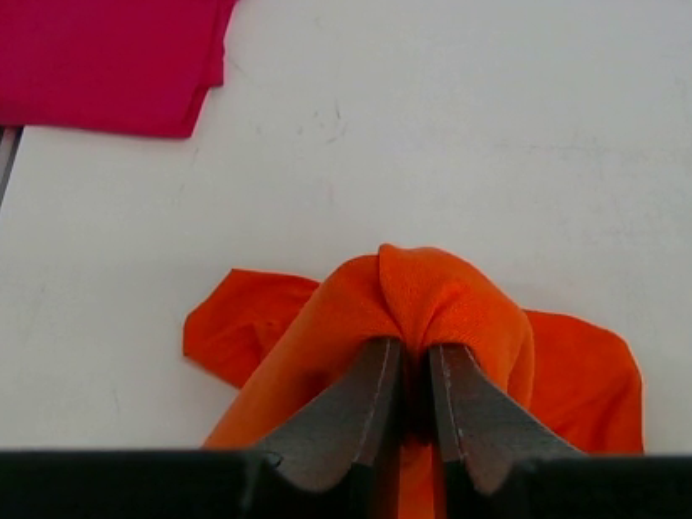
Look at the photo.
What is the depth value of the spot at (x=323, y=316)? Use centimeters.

13.5

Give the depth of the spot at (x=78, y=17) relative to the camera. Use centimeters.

60.9

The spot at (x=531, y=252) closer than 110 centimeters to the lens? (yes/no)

yes

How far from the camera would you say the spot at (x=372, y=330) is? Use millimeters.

127

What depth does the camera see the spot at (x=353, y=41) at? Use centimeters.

62.7

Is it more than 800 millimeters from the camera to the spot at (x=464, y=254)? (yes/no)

no

